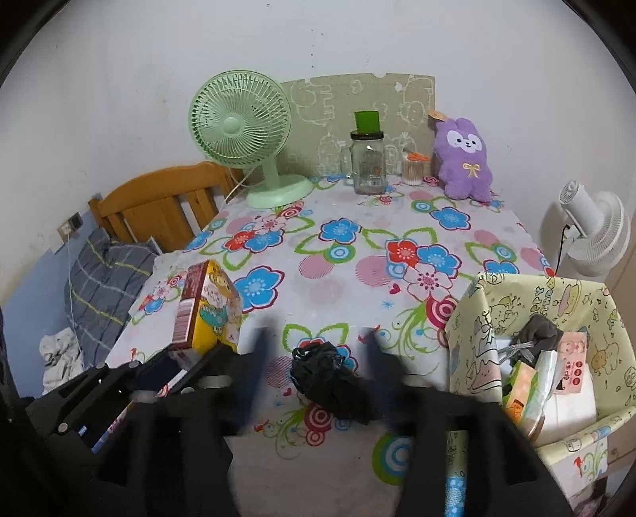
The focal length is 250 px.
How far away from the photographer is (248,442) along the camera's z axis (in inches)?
7.27

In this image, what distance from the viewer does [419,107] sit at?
1.538 ft

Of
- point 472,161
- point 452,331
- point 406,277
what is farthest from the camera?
point 472,161

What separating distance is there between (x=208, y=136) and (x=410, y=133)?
0.480 metres

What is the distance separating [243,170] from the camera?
680mm

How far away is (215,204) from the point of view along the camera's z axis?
771 mm

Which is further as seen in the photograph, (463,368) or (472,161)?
(472,161)

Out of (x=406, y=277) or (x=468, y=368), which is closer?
(x=468, y=368)

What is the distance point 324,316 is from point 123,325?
2.556 feet

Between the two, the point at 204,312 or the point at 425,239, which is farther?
the point at 425,239

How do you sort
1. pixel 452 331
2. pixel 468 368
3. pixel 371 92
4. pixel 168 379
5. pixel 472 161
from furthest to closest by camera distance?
pixel 371 92, pixel 472 161, pixel 452 331, pixel 468 368, pixel 168 379

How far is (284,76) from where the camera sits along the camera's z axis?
1.560 feet

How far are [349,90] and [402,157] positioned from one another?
0.217 metres

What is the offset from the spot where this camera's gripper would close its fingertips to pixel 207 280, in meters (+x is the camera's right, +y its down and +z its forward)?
(-0.071, -0.032, 0.017)

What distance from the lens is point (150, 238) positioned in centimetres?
88.3

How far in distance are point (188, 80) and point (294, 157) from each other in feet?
1.415

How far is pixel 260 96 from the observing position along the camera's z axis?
1.137 feet

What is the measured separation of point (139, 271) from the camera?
753 mm

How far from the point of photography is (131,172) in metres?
0.719

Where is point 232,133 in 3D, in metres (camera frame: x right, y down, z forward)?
(-0.158, -0.262, 0.389)

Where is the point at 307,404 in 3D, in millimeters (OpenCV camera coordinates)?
(-8, 126, 211)

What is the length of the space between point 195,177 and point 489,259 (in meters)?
0.804

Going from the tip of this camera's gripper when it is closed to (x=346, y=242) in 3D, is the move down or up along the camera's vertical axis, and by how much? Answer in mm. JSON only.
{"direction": "up", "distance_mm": 86}

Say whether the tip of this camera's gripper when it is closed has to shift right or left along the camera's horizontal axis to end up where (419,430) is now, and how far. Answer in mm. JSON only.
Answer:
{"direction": "right", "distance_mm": 27}

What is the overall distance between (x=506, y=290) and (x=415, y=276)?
15.3 centimetres

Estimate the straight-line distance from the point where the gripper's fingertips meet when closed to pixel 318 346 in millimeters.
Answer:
112

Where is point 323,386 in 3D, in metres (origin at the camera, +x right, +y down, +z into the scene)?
(0.006, 0.095, 0.188)
